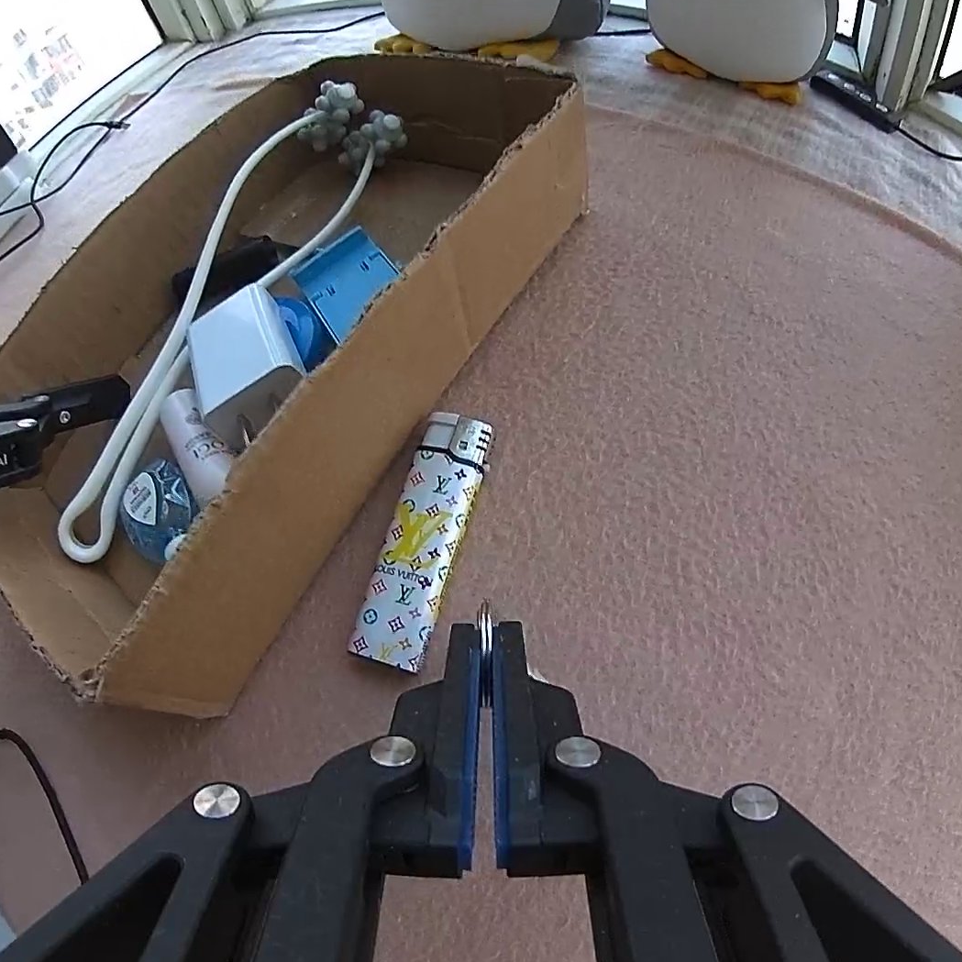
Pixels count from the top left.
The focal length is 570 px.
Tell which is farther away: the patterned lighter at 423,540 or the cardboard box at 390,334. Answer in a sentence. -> Of the patterned lighter at 423,540 and the cardboard box at 390,334, the more remote from the camera is the patterned lighter.
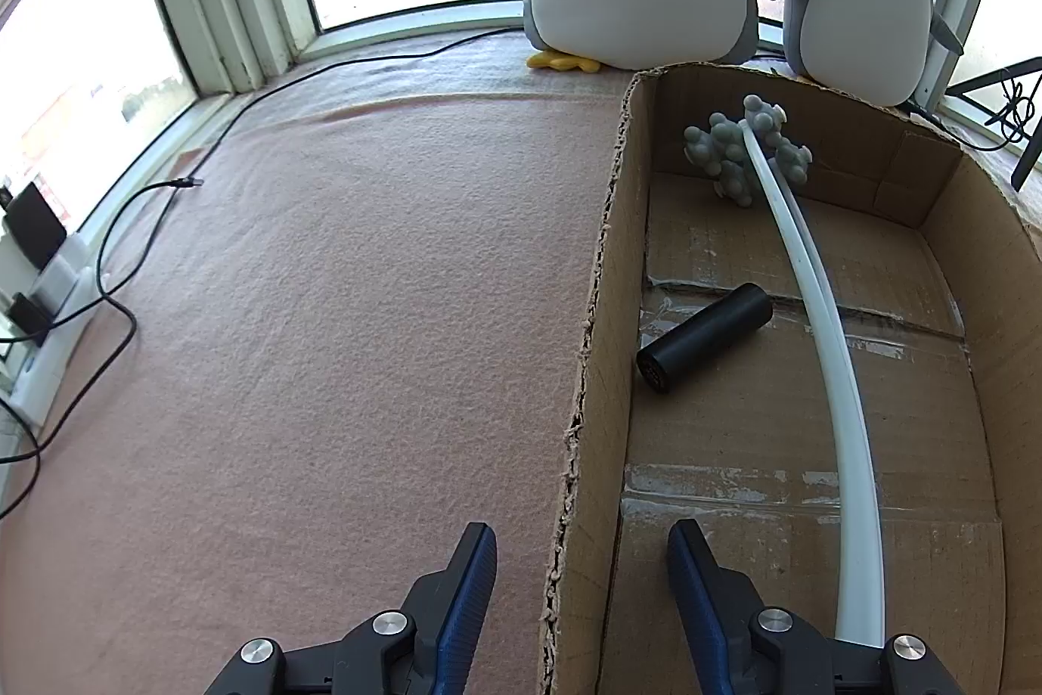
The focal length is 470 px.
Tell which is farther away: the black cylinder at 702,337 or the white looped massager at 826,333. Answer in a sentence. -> Of the black cylinder at 702,337 and the white looped massager at 826,333, the more remote from the camera is the black cylinder.
